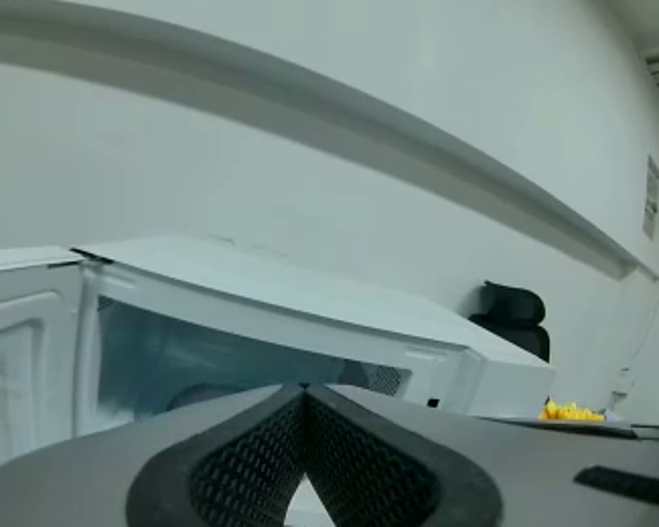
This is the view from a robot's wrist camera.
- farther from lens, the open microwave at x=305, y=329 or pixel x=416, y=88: pixel x=416, y=88
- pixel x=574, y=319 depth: 158.3 cm
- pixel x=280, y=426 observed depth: 7.8 cm
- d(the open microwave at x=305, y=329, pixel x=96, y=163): 82.5 cm
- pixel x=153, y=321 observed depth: 42.4 cm
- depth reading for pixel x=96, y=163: 67.9 cm
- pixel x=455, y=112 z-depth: 87.5 cm
